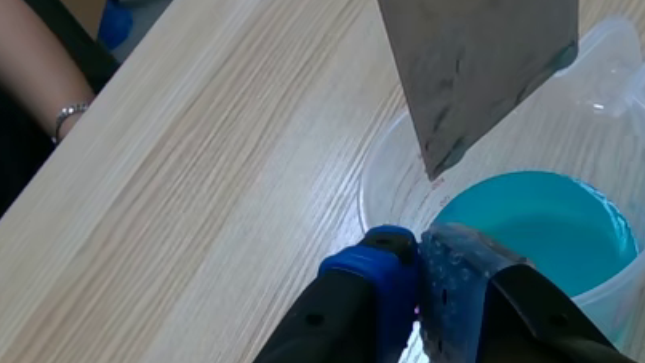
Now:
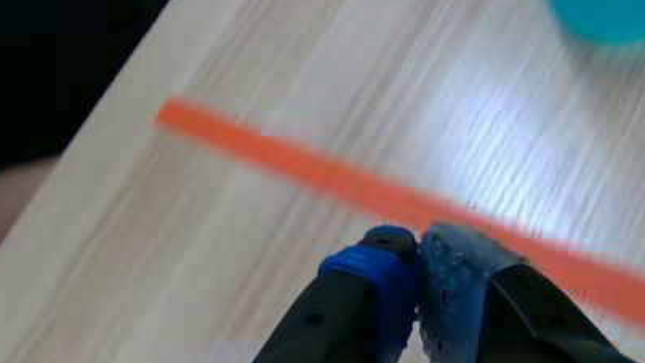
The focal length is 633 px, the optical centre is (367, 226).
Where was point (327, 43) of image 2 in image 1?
[180, 320]
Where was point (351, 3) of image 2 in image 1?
[210, 268]
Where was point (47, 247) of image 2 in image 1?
out of view
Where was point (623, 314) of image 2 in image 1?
out of view
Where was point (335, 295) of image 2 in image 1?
on the gripper
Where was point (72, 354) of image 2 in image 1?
out of view
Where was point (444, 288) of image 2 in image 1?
on the gripper
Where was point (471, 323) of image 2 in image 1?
on the gripper
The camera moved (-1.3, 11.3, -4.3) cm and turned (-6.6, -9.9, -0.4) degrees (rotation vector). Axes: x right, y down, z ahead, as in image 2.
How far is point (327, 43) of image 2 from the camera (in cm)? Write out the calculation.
Match in image 1: (180, 320)
Lens distortion: small
Corrected for the turn = (180, 320) rotated by (6.6, 9.9, 0.4) degrees = (295, 243)
Shift in y = 243 - 43 = 200 px
Pixels from centre = 243 - 226 = 17 px
Depth = (focal length · move down - pixels from centre · move ahead) / shift = (633 · 11.3 - 17 · (-4.3)) / 200 = (7152.9 - (-73.1)) / 200 = 7226 / 200 = 36.1 cm
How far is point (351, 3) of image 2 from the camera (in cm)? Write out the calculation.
Match in image 1: (210, 268)
Lens distortion: small
Corrected for the turn = (210, 268) rotated by (6.6, 9.9, 0.4) degrees = (323, 194)
Shift in y = 194 - 3 = 191 px
Pixels from centre = 194 - 226 = -32 px
Depth = (focal length · move down - pixels from centre · move ahead) / shift = (633 · 11.3 - (-32) · (-4.3)) / 191 = (7152.9 - 137.6) / 191 = 7015.3 / 191 = 36.7 cm
